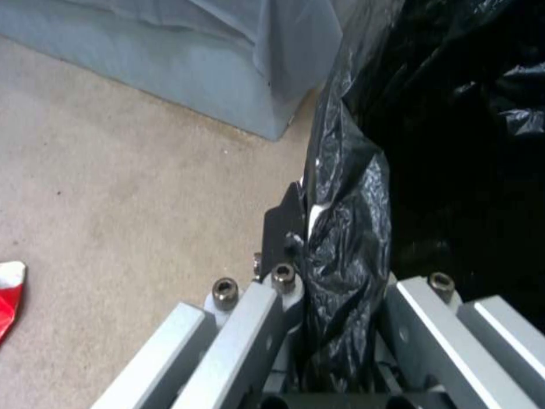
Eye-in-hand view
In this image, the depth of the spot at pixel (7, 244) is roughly 0.572 m.
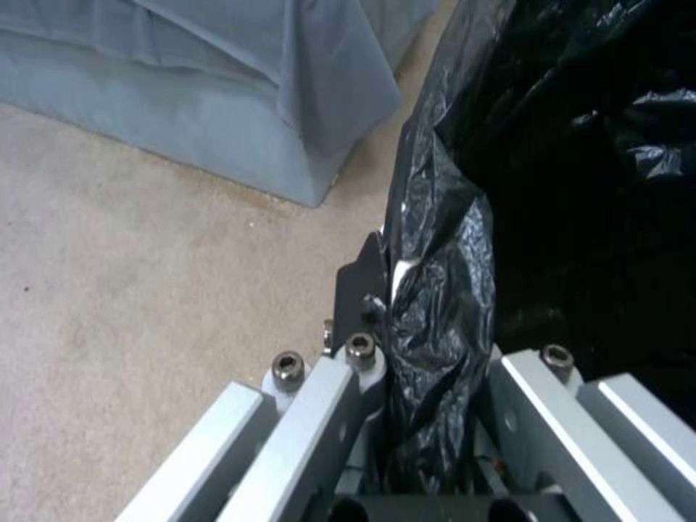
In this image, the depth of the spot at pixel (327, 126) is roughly 0.464 m.
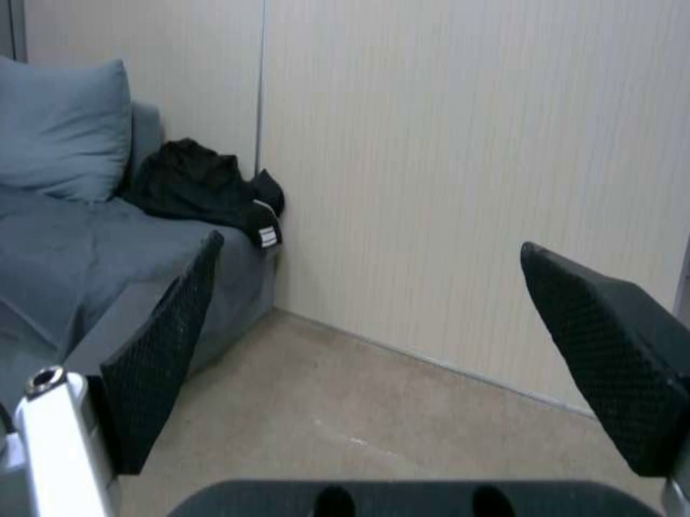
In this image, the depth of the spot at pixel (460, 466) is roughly 0.808 m.
